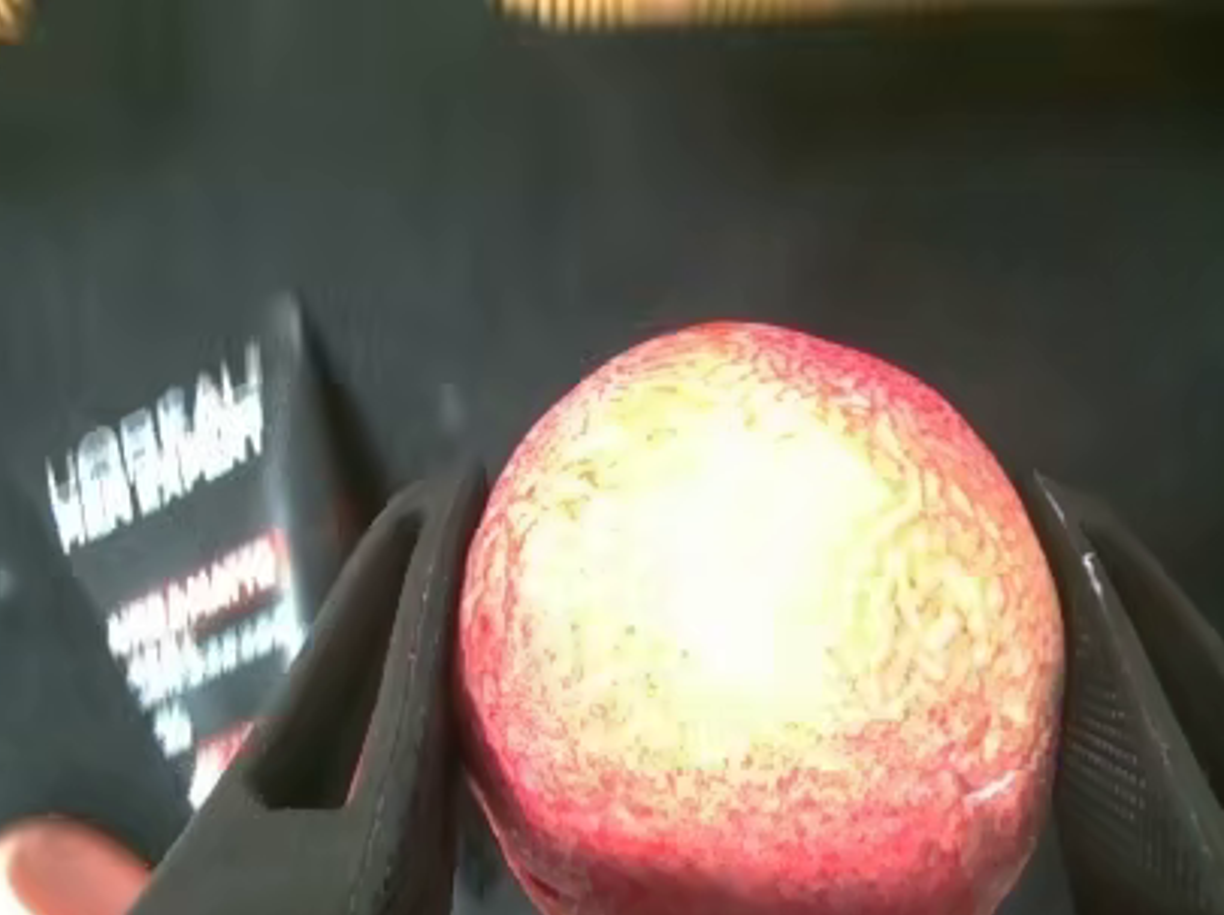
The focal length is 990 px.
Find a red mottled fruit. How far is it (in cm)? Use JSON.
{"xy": [760, 605], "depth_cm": 9.0}
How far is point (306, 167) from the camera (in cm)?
18.2
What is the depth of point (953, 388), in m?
0.186
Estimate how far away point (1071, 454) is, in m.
0.189
